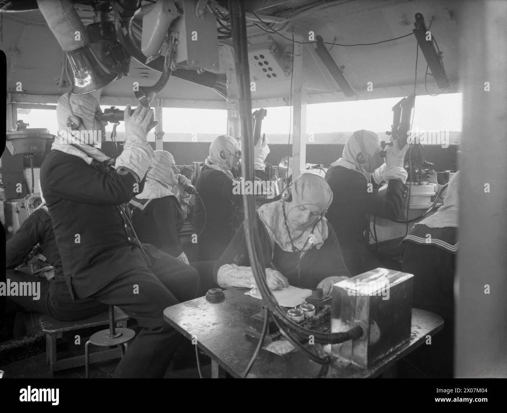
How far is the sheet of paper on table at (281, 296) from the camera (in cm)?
157.3
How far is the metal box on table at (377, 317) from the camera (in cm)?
108.1
